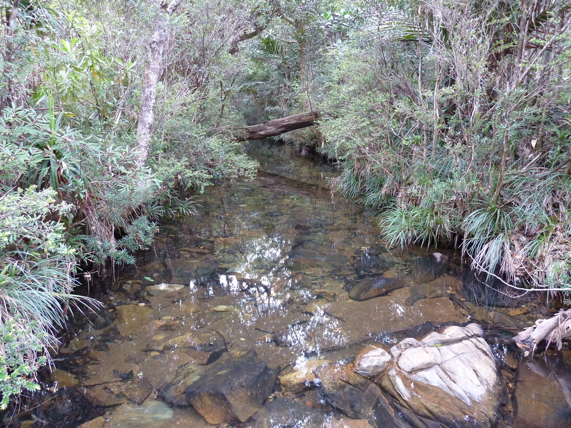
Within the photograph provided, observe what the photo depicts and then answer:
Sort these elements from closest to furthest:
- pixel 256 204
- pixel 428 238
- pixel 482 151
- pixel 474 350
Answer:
pixel 474 350 → pixel 482 151 → pixel 428 238 → pixel 256 204

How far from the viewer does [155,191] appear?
6.46 meters

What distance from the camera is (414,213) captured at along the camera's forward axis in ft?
21.2

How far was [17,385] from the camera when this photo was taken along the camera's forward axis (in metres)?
2.36

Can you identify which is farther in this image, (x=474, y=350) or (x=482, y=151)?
(x=482, y=151)

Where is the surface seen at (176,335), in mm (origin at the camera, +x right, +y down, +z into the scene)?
(-1258, 1403, 3848)

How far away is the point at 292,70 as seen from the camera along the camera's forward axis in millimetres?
16641

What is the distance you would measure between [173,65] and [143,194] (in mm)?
4840

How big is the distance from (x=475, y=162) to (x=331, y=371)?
166 inches

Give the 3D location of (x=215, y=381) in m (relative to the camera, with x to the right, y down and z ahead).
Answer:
(-0.65, 1.57, 3.11)

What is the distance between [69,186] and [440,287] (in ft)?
16.6

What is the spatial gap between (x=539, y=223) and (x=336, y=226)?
3877mm

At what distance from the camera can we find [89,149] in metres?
3.71

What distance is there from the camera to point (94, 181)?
3.89 meters

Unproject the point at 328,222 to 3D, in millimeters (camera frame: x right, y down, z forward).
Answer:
(1041, 196, 8078)

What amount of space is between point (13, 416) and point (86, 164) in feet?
8.15

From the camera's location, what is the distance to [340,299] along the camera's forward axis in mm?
4699

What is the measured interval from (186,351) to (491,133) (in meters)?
5.35

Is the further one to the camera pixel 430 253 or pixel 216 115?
pixel 216 115

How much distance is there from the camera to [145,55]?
6.23 metres

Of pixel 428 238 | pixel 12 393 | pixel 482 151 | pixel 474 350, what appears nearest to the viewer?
pixel 12 393

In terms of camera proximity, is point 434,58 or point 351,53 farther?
point 351,53

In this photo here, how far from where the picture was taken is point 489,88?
5.67 metres
